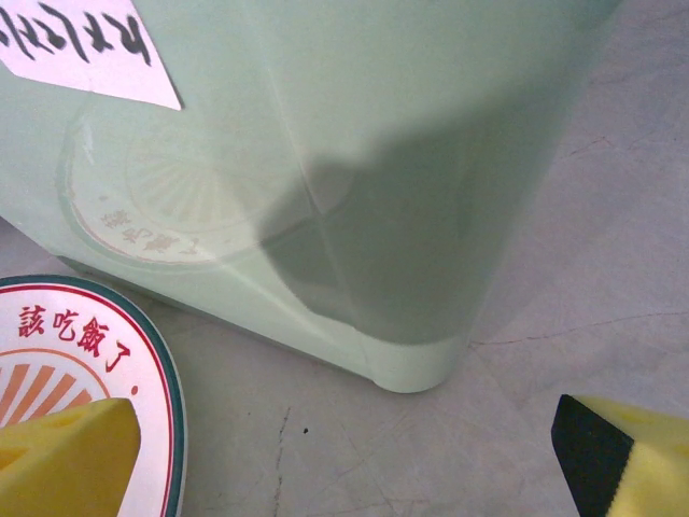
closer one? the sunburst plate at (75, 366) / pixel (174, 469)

pixel (174, 469)

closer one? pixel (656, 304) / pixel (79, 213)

pixel (79, 213)

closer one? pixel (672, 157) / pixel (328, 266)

pixel (328, 266)

